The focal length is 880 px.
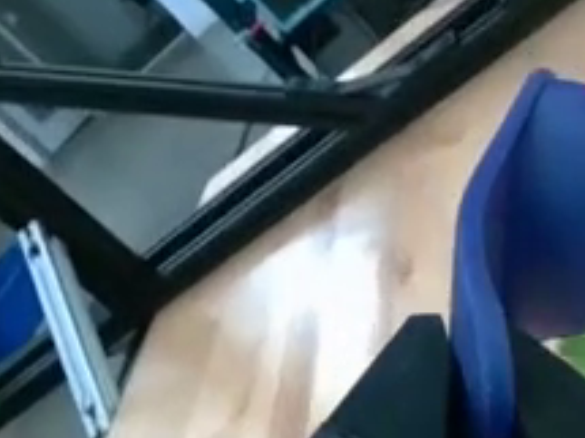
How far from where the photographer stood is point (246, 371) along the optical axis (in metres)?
0.454

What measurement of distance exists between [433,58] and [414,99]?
0.088 ft

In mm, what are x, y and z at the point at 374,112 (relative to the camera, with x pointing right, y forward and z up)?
(50, 525, 64)

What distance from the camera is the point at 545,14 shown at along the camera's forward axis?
0.471m

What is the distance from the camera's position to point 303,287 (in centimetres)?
47.2

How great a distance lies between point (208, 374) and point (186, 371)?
0.100 feet

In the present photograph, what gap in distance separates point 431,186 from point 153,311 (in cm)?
26.0

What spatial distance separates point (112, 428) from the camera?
0.533 m

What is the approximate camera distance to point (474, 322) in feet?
0.293

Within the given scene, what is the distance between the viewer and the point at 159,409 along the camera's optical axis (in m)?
0.506

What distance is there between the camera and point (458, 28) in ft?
1.698

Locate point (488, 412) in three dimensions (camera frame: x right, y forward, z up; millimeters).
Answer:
(18, 80, -18)

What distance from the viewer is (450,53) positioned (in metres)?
0.497

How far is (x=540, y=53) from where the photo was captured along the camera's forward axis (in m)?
0.453

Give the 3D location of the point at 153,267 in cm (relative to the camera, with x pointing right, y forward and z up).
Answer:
(-9.7, 63.8, -3.4)
